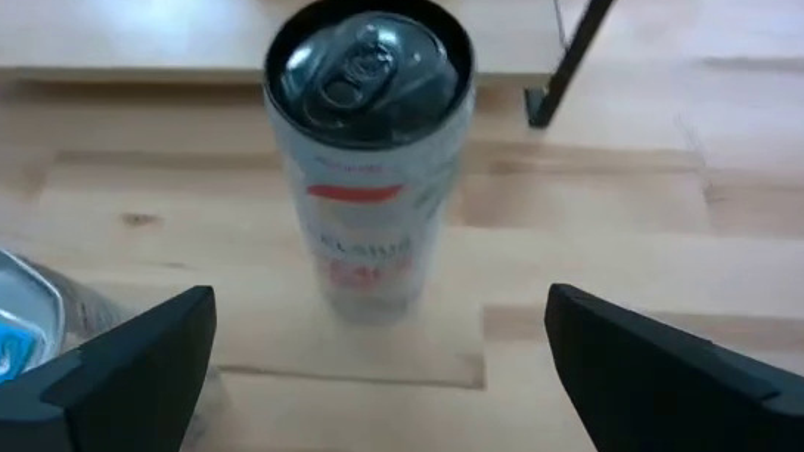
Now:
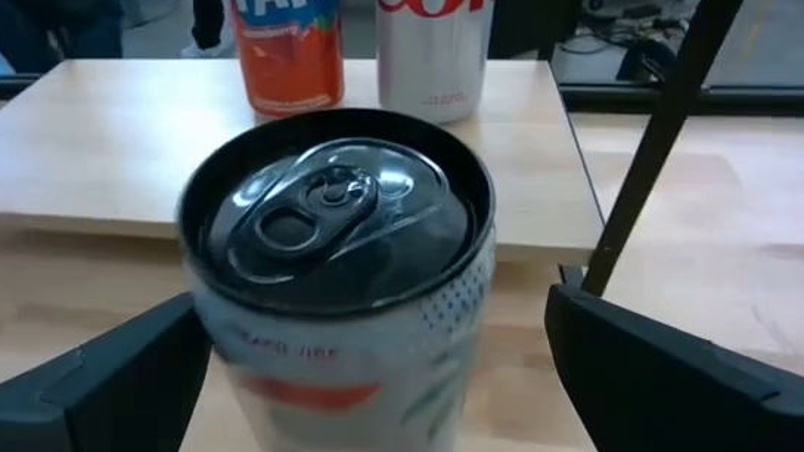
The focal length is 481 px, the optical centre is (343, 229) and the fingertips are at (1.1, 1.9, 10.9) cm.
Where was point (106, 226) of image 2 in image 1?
[114, 75]
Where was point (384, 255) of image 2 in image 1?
[404, 106]
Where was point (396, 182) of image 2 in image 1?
[408, 51]
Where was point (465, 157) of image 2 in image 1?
[454, 26]
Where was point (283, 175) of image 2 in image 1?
[330, 48]
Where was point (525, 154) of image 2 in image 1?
out of view
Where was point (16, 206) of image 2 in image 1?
[25, 59]
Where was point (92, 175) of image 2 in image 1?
[83, 23]
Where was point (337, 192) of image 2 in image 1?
[371, 63]
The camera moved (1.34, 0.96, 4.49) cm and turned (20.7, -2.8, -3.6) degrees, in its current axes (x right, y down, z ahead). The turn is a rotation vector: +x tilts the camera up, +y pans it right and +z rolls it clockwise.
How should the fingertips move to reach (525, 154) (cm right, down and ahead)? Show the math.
In image 1: out of view, so can't triangulate
Estimated depth ≈ 27.3 cm
Right of the camera = (x - centre x) × depth / focal length = (525 - 343) × 27.3 / 481 = 10.3 cm
Down from the camera = (y - centre y) × depth / focal length = (154 - 229) × 27.3 / 481 = -4.3 cm
From the fingertips = (right, down, depth) - fingertips = (10.3, -4.3, 27.3) - (1.1, 1.9, 10.9) = (9.2, -6.2, 16.4) cm
Between the fingers? no
